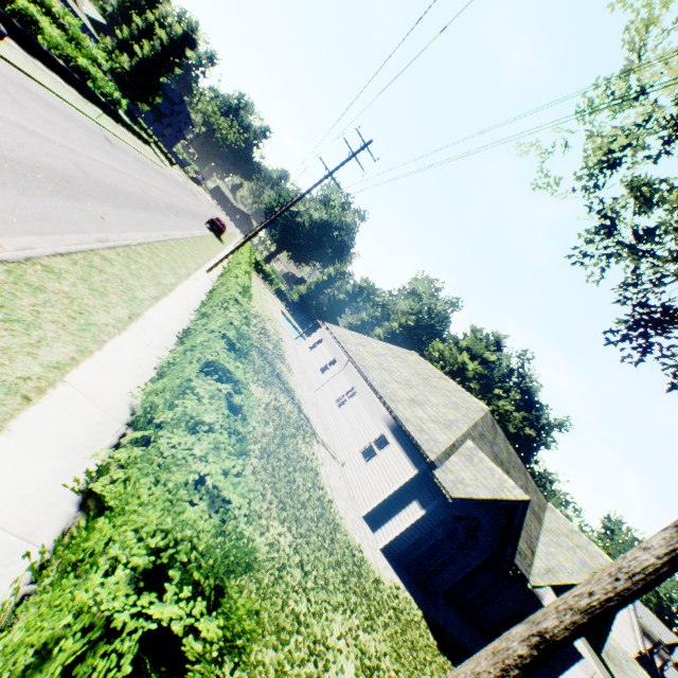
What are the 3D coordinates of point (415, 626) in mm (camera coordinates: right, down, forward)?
(2271, 8504, 10023)

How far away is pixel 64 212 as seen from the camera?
29.4ft

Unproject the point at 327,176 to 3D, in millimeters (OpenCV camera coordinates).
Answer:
(-626, -9152, 19078)

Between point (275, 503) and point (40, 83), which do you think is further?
point (40, 83)

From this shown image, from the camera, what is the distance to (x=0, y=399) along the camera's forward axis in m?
3.89

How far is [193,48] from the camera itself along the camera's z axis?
4906cm

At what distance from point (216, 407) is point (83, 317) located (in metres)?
3.86

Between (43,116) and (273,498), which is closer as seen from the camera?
(273,498)

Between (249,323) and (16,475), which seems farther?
(249,323)

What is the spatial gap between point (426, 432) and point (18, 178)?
15474 mm

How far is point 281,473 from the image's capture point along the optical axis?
9.27 metres

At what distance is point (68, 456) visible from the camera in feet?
13.6

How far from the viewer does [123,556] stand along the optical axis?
2285mm

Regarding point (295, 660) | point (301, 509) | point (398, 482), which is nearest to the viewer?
point (295, 660)

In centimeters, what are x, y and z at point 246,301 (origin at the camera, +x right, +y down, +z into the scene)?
(-343, -139, 1253)

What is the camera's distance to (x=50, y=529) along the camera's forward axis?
11.2 ft

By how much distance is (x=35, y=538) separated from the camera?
10.7 ft

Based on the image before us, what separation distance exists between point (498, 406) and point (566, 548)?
32.9 meters

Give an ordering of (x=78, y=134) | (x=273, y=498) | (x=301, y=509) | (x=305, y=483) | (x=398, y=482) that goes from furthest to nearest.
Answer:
(x=78, y=134)
(x=398, y=482)
(x=305, y=483)
(x=301, y=509)
(x=273, y=498)

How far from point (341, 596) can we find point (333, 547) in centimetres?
147

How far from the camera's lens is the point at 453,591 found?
51.9ft

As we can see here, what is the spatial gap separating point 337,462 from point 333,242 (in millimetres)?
59525

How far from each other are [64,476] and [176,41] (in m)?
64.1
